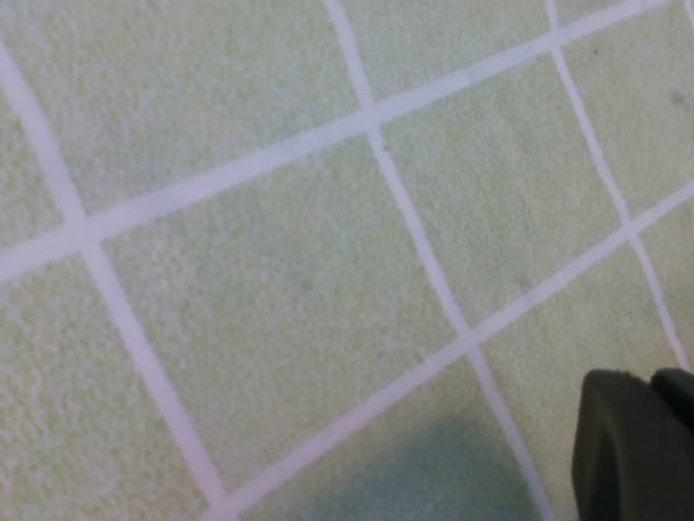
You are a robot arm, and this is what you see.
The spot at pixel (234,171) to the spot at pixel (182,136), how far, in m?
0.008 meters
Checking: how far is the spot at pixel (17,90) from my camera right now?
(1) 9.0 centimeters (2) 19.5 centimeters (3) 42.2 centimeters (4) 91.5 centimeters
1
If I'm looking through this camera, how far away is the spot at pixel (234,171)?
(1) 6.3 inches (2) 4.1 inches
2
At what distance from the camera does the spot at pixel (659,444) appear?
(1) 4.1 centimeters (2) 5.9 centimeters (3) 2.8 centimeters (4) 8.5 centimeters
4
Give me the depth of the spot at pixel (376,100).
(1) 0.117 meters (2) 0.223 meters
1
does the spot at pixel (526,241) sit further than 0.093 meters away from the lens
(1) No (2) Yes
2
